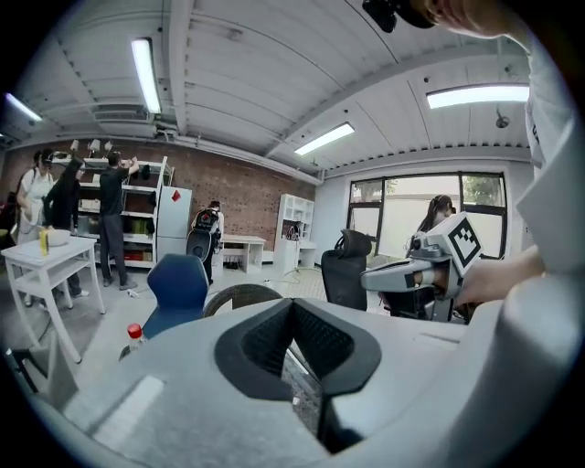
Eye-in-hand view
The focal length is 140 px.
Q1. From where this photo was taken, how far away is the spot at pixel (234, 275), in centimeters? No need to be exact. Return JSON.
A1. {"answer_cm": 259}

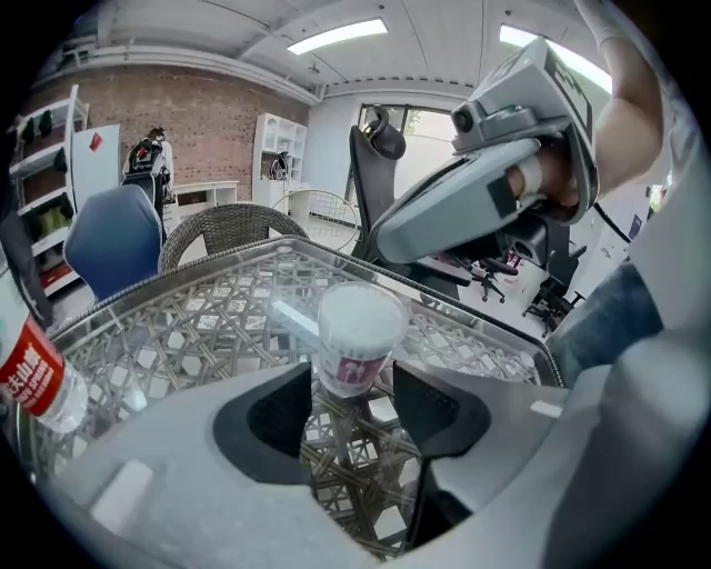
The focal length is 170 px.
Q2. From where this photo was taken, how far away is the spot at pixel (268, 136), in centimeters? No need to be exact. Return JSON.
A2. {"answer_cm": 218}

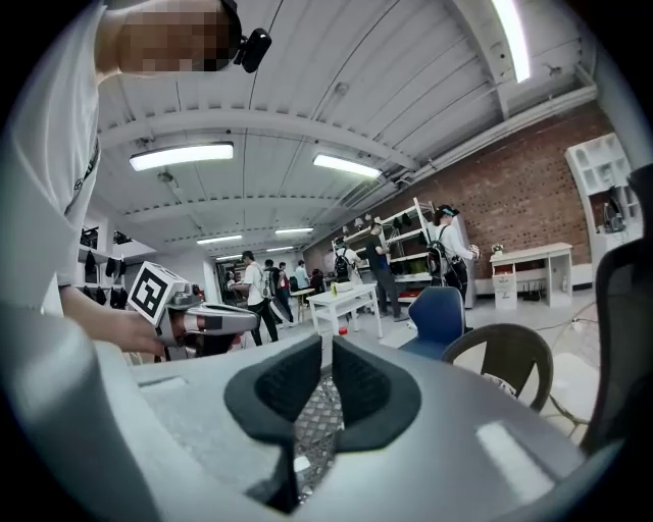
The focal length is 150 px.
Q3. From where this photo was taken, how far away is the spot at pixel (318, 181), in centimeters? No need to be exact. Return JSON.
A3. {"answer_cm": 296}

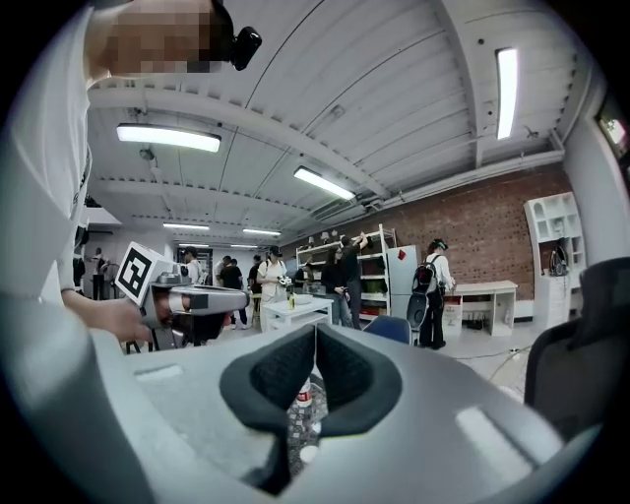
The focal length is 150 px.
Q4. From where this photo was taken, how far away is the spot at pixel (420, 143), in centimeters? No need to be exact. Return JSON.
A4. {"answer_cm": 163}

